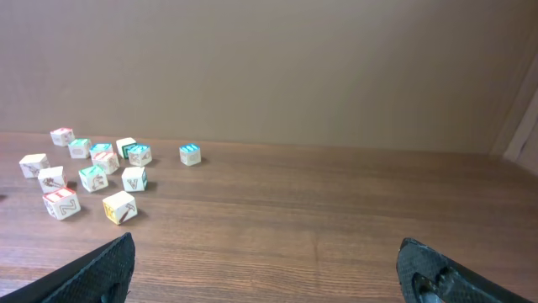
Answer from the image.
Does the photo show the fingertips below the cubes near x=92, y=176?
yes

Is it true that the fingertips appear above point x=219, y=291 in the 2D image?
yes

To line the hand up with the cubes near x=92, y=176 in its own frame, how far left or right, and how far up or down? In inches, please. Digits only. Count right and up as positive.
-11.0, -5.8

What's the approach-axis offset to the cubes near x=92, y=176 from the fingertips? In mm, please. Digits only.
303

